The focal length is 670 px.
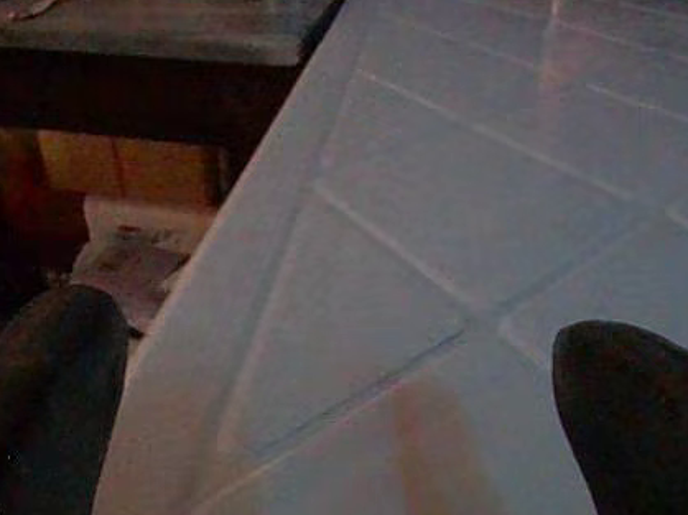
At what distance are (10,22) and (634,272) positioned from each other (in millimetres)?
467

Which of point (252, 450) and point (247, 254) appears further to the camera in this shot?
point (247, 254)

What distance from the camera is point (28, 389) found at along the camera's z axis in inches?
2.67

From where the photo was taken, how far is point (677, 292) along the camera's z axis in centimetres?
21.1

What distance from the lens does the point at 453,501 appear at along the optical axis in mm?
137

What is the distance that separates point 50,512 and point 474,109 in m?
0.316

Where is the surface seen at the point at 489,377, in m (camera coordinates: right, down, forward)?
(0.037, 0.031, 0.171)

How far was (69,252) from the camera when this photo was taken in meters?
1.194

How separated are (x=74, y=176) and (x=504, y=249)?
0.995 meters

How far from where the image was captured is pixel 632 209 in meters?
0.258

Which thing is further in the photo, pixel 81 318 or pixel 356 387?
pixel 356 387

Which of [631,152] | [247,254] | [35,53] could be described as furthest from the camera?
[35,53]

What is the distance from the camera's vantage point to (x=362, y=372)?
0.170m

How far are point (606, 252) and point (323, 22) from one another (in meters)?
0.350

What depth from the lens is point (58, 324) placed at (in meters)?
0.081

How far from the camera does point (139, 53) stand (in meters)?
0.478

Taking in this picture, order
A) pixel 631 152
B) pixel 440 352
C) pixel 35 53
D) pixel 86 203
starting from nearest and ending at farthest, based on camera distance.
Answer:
1. pixel 440 352
2. pixel 631 152
3. pixel 35 53
4. pixel 86 203

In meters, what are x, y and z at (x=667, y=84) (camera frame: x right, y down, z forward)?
(0.184, -0.098, 0.398)

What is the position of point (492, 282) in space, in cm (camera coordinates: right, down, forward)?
(4.6, 0.8, 21.0)

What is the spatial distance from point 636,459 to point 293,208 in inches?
7.10

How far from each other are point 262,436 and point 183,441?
0.057 ft

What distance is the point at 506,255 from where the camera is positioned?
8.85 inches

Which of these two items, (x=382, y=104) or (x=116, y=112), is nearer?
(x=382, y=104)
